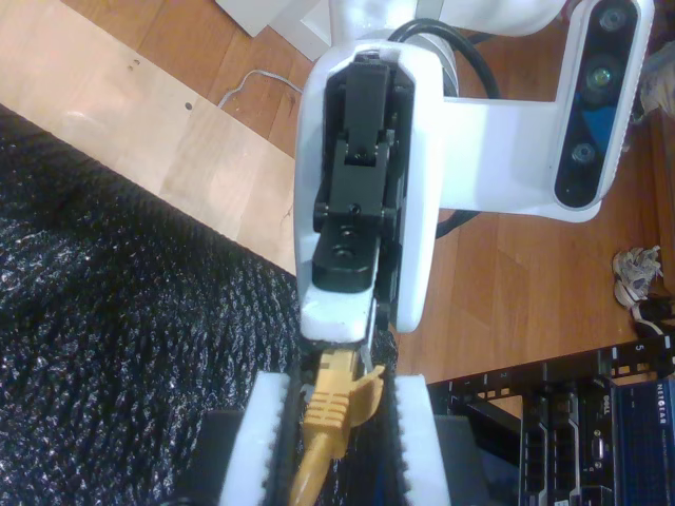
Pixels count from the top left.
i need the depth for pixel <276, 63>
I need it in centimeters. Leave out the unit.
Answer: 205.8
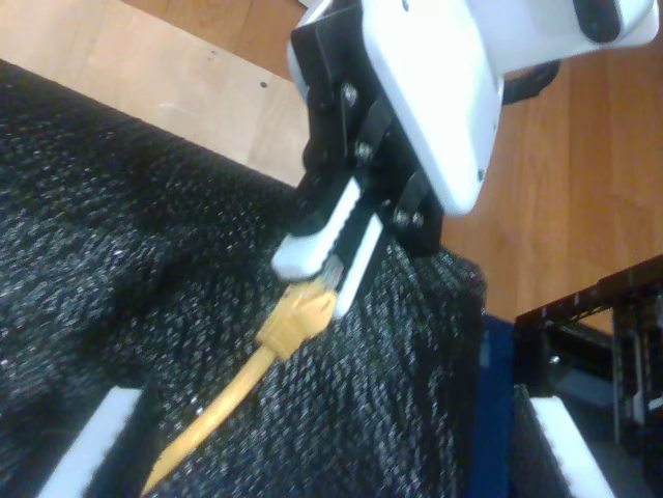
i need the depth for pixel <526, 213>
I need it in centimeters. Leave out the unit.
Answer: 201.5
